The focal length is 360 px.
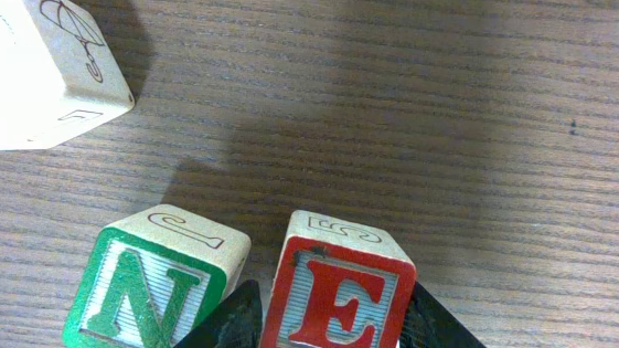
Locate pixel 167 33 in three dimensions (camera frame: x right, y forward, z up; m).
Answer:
(-0.040, 0.104, 0.040)

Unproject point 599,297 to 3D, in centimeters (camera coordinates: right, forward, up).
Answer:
(9.3, 10.9, -3.9)

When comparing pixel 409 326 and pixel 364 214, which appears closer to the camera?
pixel 409 326

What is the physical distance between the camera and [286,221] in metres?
0.108

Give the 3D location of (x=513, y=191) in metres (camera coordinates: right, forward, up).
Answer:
(0.063, 0.106, -0.005)

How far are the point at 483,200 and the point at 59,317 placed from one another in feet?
0.438

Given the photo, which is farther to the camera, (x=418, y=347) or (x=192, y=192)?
(x=192, y=192)

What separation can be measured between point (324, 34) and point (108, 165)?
0.241 ft

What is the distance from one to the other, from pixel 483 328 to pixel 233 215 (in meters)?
0.086

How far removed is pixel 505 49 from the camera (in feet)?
0.337

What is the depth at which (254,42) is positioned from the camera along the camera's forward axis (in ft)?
0.340

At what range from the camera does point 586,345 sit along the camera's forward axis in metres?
0.110

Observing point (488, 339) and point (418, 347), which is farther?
point (488, 339)

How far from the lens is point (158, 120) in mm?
106

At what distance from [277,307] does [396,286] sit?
27 mm

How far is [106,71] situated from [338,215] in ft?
0.243

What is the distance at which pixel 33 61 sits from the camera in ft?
0.246

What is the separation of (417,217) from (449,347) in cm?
4.9

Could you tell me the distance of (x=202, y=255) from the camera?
80mm

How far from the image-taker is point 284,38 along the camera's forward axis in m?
0.104

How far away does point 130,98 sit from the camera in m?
0.104
